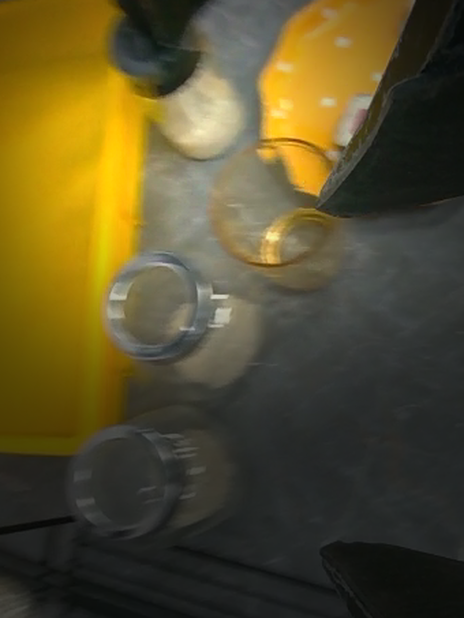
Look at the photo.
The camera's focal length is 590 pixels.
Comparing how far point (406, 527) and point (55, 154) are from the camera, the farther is point (55, 154).
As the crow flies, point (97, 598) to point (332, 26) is 48 centimetres.
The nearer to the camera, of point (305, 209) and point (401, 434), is point (401, 434).
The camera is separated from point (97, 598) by 43 centimetres.
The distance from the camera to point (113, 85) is 46 centimetres.
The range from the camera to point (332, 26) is 48 centimetres.
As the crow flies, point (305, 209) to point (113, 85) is 17 centimetres.
